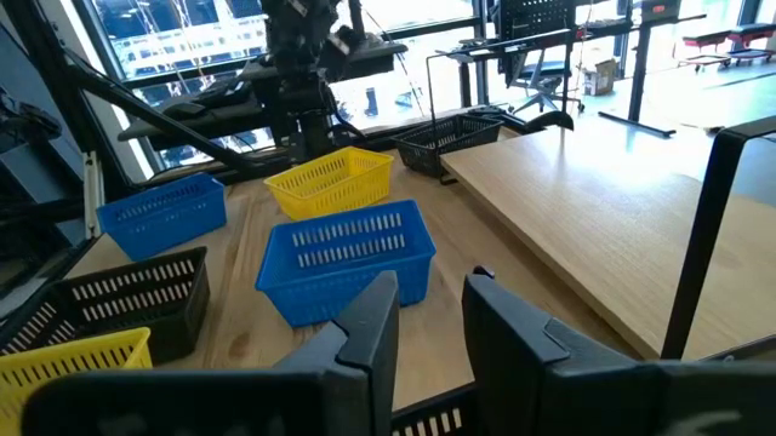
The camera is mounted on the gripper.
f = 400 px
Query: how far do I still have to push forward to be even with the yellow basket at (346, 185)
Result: 40.4 cm
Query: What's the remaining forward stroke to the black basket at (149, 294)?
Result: 25.2 cm
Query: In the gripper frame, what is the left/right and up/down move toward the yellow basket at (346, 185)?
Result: left 7.6 cm and down 8.5 cm
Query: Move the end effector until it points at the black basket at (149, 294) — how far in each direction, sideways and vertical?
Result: left 26.3 cm and down 15.8 cm
